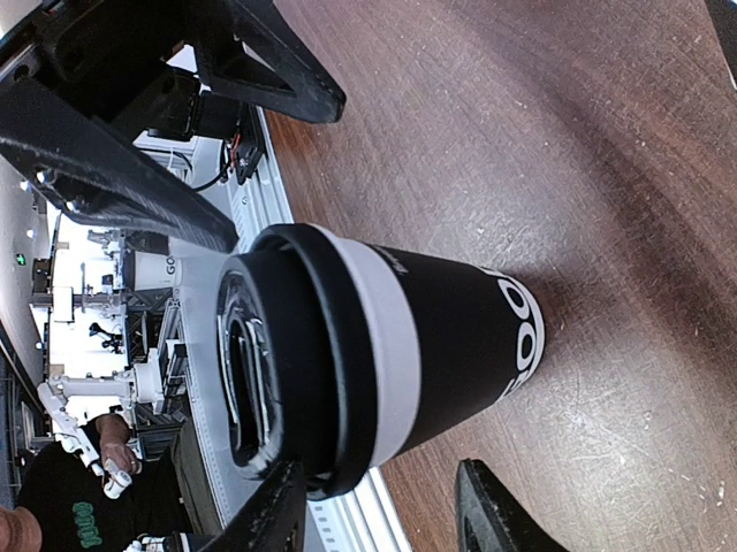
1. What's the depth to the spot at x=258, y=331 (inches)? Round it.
4 inches
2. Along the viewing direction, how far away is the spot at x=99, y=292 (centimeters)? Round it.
279 centimeters
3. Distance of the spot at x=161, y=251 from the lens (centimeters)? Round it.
73 centimeters
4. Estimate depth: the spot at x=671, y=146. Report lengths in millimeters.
119 millimeters
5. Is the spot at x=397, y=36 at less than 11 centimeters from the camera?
no
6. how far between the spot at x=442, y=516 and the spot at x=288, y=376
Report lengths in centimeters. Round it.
19 centimeters
